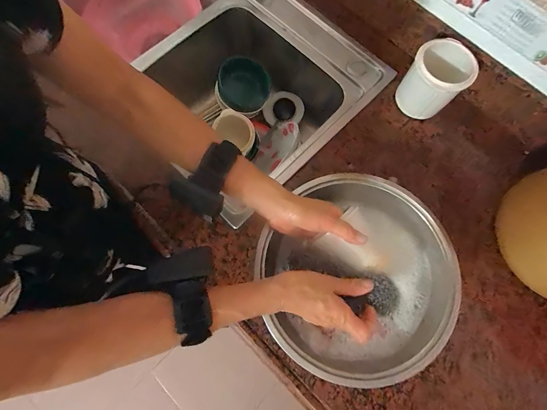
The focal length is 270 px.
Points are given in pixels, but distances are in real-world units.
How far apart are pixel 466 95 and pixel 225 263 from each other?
0.524 m

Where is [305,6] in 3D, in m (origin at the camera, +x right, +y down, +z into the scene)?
(0.067, -0.410, 0.567)

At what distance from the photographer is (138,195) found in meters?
0.448

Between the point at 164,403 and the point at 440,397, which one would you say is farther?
the point at 164,403

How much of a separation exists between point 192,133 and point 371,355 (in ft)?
1.260

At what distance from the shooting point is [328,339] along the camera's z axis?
0.390m

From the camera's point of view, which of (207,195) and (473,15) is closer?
(207,195)

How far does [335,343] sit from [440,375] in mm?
165

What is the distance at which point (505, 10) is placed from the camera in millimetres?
393

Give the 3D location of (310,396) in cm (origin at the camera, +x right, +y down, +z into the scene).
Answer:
(5.4, 27.6, 39.5)

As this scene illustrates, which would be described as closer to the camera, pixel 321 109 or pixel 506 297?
pixel 506 297

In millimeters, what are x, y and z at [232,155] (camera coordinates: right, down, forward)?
(-51, -63, 345)

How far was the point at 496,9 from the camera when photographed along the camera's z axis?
0.401 m

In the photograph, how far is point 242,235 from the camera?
453 millimetres

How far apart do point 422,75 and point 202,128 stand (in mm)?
345

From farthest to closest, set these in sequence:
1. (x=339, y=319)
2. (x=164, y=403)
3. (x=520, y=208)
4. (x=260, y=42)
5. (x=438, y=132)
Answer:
1. (x=164, y=403)
2. (x=260, y=42)
3. (x=438, y=132)
4. (x=520, y=208)
5. (x=339, y=319)

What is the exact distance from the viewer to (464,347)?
0.412 m

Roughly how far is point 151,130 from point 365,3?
47.8cm

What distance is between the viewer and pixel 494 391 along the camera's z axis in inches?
15.56

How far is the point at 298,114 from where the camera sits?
2.259ft

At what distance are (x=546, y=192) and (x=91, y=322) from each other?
0.601m

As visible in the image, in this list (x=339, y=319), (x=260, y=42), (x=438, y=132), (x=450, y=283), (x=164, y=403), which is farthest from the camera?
(x=164, y=403)

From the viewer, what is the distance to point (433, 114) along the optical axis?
1.586ft
